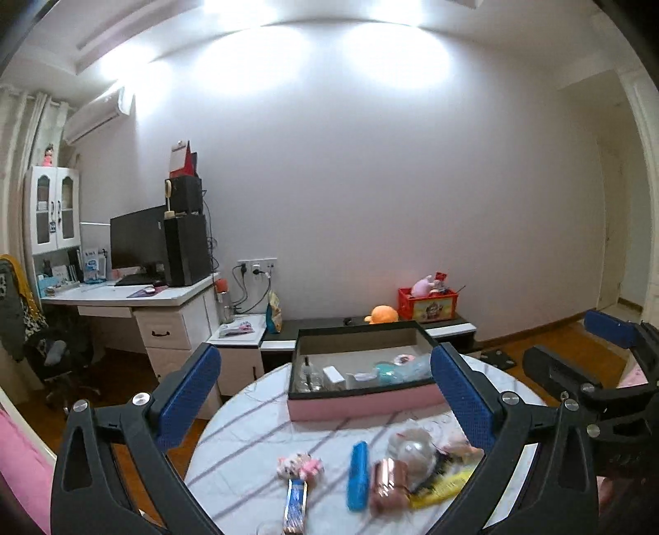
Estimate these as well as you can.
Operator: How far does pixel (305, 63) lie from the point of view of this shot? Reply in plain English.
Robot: Around 1.24 metres.
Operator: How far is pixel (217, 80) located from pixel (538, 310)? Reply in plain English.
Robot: They're about 3.09 metres apart.
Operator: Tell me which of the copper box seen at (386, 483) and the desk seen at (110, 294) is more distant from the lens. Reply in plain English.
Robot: The desk is deeper.
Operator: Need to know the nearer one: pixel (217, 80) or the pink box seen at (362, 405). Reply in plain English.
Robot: The pink box seen at (362, 405) is nearer the lens.
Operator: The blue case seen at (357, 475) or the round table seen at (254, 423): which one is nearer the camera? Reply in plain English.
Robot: The blue case is the nearer one.
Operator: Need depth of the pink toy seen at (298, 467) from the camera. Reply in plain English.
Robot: 0.23 metres or so.
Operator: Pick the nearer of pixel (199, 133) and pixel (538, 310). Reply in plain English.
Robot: The closer one is pixel (199, 133).
